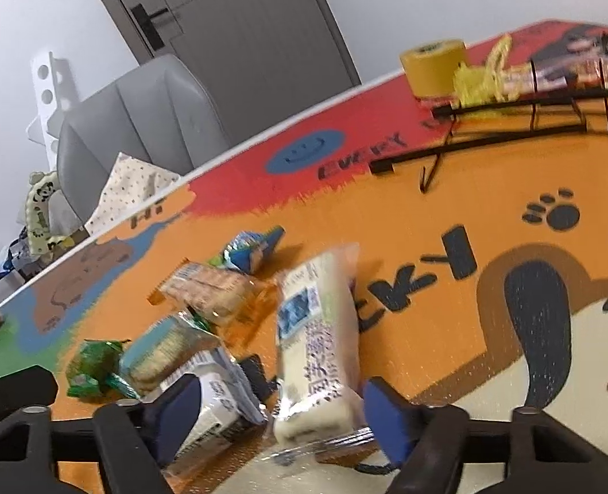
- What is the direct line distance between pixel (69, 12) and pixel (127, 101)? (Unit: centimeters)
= 97.2
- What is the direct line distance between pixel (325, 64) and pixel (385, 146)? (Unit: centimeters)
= 169.9
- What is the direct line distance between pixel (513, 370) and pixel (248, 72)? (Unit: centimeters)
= 191.0
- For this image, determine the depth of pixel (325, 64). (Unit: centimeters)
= 191.9
